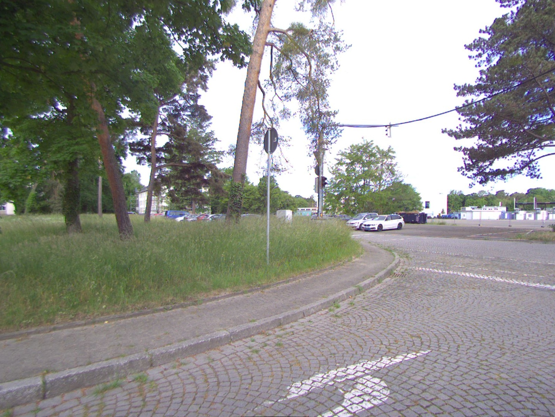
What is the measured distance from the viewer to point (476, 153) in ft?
80.5

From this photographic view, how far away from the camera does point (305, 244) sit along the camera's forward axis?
361 inches

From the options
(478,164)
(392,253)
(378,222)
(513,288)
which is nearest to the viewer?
(513,288)

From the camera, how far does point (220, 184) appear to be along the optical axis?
3074cm

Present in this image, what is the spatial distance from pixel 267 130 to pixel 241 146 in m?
6.34

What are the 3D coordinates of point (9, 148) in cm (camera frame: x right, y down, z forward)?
(-1108, -239, 1408)

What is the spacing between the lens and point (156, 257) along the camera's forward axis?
21.9ft

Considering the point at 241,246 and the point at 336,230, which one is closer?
the point at 241,246

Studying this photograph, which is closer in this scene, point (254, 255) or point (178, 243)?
point (254, 255)

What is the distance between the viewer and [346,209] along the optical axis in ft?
139

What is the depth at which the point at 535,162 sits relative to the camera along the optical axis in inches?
1127

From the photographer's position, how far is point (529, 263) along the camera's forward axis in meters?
10.5

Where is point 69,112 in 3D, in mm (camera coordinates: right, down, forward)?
(-3880, -1726, 6366)

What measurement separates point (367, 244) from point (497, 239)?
29.0 feet

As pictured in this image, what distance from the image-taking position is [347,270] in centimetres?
869

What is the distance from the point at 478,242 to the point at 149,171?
23475 millimetres

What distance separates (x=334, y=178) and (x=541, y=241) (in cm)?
2561

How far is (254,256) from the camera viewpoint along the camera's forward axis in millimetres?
7763

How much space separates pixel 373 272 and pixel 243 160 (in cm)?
772

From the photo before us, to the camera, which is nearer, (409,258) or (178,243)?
(178,243)

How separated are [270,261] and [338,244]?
13.7 ft

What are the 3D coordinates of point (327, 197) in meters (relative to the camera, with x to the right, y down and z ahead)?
(6.02, -1.23, 41.29)

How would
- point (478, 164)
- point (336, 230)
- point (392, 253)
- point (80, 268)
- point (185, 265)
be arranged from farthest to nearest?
1. point (478, 164)
2. point (392, 253)
3. point (336, 230)
4. point (185, 265)
5. point (80, 268)
